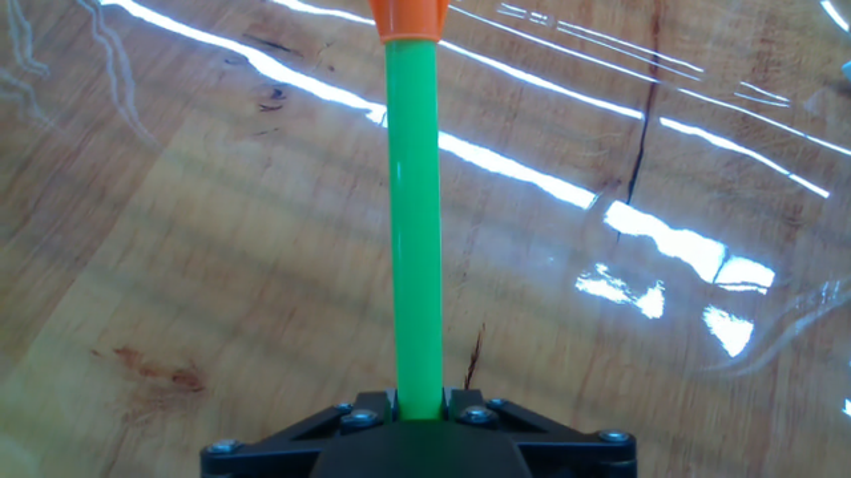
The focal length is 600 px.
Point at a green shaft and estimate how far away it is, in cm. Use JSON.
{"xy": [412, 71], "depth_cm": 13.8}
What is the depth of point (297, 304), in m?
0.33
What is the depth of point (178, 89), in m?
0.38
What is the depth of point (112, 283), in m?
0.33
